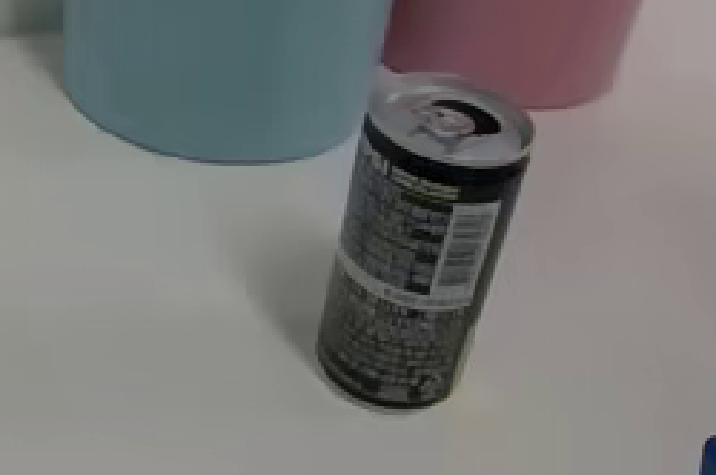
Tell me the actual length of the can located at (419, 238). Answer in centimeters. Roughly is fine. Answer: 11 centimeters
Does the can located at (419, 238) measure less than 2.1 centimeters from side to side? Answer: No
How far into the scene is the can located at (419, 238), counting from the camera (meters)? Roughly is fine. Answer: 0.34 meters
